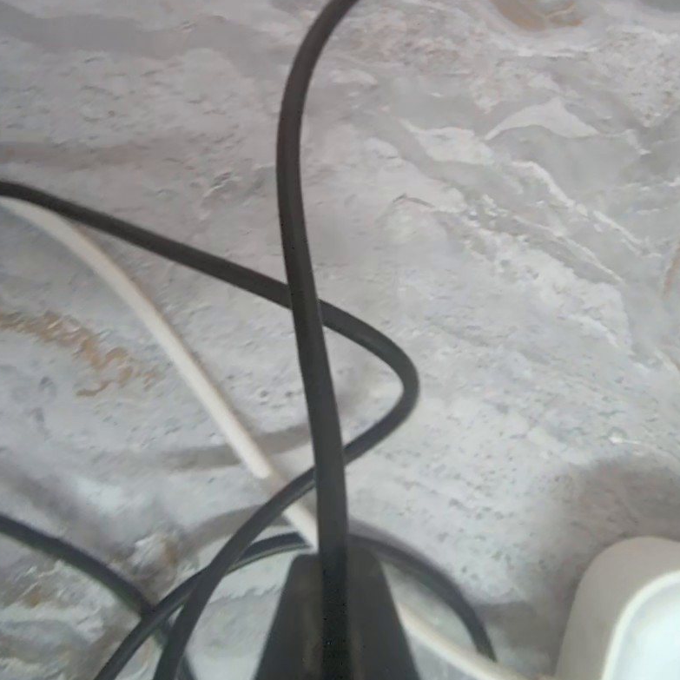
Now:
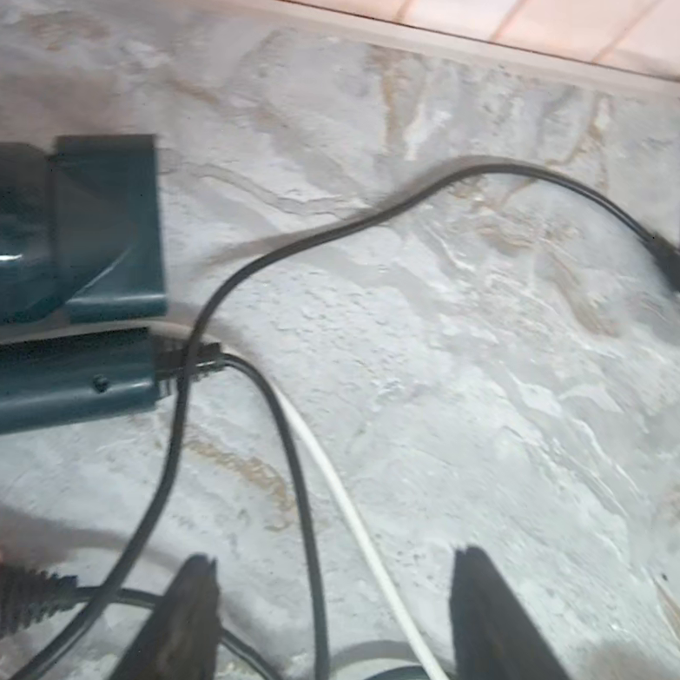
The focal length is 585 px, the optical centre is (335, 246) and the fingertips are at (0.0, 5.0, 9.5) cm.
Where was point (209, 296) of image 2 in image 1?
out of view
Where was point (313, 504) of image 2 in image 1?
[136, 353]
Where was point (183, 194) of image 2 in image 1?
out of view
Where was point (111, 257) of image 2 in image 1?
out of view
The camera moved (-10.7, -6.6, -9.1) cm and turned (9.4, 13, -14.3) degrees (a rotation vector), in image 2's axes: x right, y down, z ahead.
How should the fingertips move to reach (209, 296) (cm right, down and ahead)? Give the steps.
Same point in image 1: out of view, so can't triangulate
Estimated depth ≈ 26.8 cm
Right of the camera = (x - centre x) · depth / focal length = (209 - 335) · 26.8 / 585 = -5.8 cm
Down from the camera = (y - centre y) · depth / focal length = (296 - 246) · 26.8 / 585 = 2.3 cm
Offset = (right, down, depth) - fingertips = (-5.8, 2.3, 26.8) - (0.0, 5.0, 9.5) = (-5.8, -2.7, 17.3) cm
Between the fingers? no
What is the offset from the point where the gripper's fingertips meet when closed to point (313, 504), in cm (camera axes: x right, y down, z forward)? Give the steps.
Same point in image 1: (136, 353)
Lens distortion: small
With the camera's turn undone = (136, 353) rotated by (-9.4, -13, 14.3) degrees = (-77, 395)
Disparity in x = -77 - 313 = -390 px
Pixels from centre = -77 - 335 = -412 px
Depth = (focal length · move right - pixels from centre · move ahead) / disparity = (585 · (-10.7) - (-412) · (-9.1)) / (-390) = (-6259.5 - 3749.2) / (-390) = -10008.7 / (-390) = 25.7 cm
Right of the camera ≈ -0.9 cm
Down from the camera ≈ 10.6 cm
Offset = (right, down, depth) - fingertips = (-0.9, 10.6, 25.7) - (0.0, 5.0, 9.5) = (-0.9, 5.6, 16.2) cm
Between the fingers? no
